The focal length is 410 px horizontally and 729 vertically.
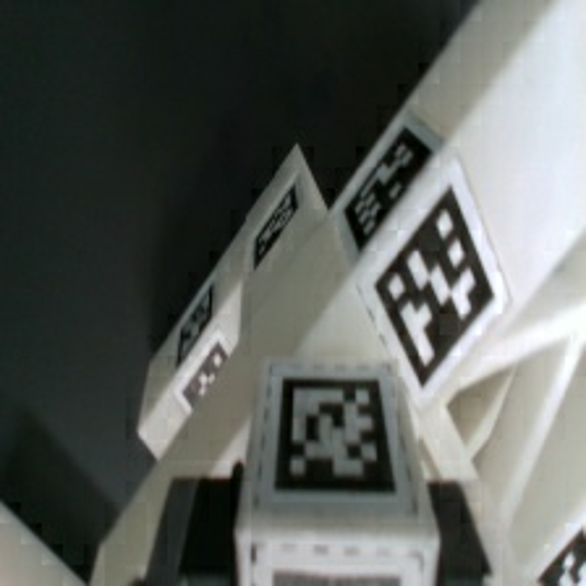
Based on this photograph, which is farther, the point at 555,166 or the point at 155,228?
the point at 155,228

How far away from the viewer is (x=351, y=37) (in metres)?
0.179

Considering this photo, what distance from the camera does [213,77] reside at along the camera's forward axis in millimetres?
178

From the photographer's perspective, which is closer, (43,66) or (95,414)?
(43,66)

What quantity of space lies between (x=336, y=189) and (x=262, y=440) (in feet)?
0.428

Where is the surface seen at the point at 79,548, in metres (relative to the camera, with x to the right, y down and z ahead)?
(-0.118, 0.079, 0.225)

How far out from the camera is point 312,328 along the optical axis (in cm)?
10.5

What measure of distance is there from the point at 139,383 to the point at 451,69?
0.164 meters

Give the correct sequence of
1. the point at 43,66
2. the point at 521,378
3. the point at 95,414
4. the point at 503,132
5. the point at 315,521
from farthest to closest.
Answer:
the point at 95,414, the point at 43,66, the point at 521,378, the point at 503,132, the point at 315,521

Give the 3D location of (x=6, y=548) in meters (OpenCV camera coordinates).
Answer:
(-0.150, 0.075, 0.212)

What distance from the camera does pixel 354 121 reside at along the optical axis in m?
0.187

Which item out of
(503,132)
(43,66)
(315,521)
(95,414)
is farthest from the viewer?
(95,414)

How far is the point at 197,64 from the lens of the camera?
177 millimetres

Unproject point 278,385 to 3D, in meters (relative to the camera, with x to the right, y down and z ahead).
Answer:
(-0.004, 0.011, 0.080)

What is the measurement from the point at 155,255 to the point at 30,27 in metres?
0.071

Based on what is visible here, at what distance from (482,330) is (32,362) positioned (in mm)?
199

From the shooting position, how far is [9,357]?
19.8cm

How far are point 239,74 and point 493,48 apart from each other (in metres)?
0.108

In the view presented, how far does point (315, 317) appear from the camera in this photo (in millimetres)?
106

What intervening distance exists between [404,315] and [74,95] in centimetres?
14.9

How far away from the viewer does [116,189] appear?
0.185 meters

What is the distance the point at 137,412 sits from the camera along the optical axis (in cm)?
21.0

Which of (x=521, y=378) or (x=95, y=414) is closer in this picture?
(x=521, y=378)
